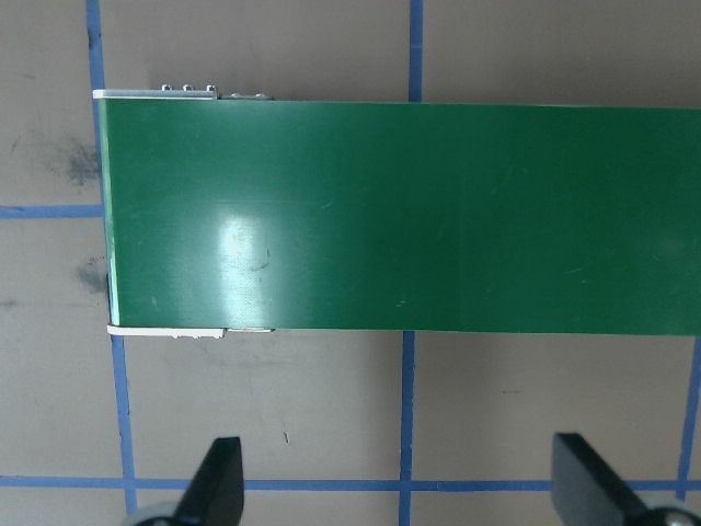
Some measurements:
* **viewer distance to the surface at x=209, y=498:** 113 mm
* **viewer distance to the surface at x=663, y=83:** 384 mm
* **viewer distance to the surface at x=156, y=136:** 323 mm
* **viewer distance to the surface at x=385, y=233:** 333 mm
